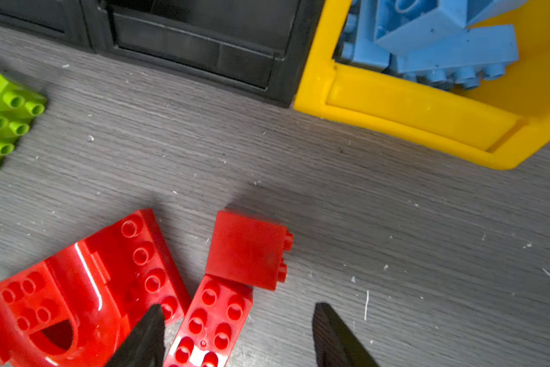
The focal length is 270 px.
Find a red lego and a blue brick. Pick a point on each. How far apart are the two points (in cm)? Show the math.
Red lego: pixel (221, 305), depth ≈ 15.3 cm
Blue brick: pixel (483, 49), depth ≈ 14.2 cm
Gap across the image ≈ 19.1 cm
Depth gap = 15.3 - 14.2 = 1.1 cm
Distance = sqrt(gap across the image^2 + depth gap^2) = sqrt(19.1^2 + 1.1^2) = 19.1 cm
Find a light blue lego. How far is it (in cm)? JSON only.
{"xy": [421, 13], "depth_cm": 12.1}
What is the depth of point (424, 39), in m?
0.128
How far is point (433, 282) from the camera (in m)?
0.163
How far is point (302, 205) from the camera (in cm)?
17.3
